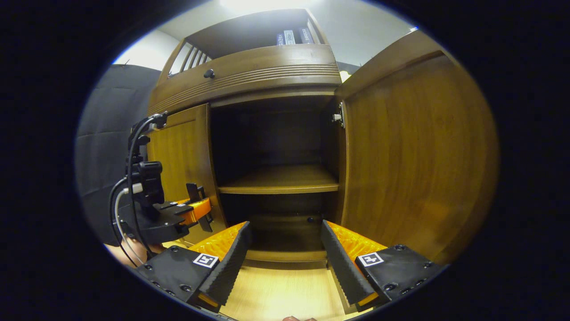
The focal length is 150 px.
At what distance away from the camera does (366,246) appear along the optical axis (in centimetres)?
8.1

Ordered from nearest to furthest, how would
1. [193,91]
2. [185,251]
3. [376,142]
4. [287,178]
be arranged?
[185,251], [376,142], [193,91], [287,178]

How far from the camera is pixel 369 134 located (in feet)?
0.558

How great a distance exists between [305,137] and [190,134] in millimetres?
471

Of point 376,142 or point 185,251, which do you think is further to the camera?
point 376,142

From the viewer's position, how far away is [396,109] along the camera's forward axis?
0.351 feet

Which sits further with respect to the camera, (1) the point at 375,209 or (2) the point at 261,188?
(2) the point at 261,188

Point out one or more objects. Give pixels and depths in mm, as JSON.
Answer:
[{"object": "shelf", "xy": [280, 180], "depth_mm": 369}]

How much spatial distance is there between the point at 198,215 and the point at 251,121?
502 mm

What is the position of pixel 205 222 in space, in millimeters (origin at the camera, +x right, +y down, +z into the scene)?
(-188, 156, 270)

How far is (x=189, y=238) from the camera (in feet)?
1.110

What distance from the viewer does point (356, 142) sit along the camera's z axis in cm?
20.8

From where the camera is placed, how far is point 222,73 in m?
0.239

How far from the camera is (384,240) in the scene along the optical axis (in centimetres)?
12.6

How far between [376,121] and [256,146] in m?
0.546

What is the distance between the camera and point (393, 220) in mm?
120

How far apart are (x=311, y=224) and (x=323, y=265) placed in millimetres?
221

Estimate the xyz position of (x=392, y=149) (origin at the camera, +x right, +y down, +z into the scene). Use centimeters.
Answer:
(12.0, -1.9, 12.6)
